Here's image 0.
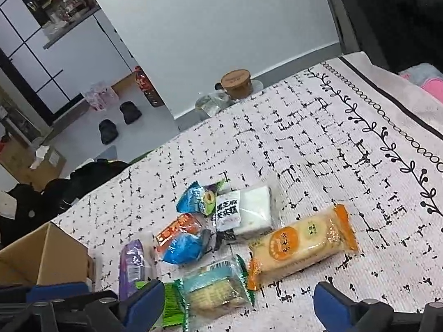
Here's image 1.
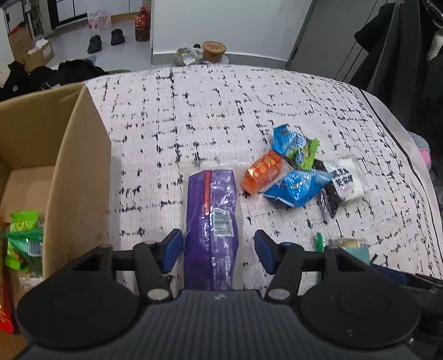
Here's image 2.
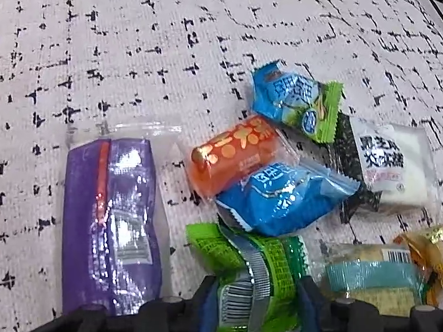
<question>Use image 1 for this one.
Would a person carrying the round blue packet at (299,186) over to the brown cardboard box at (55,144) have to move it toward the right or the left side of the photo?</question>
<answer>left</answer>
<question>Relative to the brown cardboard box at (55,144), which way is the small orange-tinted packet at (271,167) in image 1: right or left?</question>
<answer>right</answer>
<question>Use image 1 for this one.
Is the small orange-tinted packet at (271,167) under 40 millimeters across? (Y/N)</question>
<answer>Y</answer>
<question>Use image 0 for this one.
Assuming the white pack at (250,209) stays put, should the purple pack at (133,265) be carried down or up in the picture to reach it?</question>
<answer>up</answer>
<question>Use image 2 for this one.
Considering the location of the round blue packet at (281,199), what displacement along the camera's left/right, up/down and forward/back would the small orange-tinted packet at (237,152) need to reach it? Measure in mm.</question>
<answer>20 millimeters to the right, 22 millimeters down, 10 millimeters back</answer>
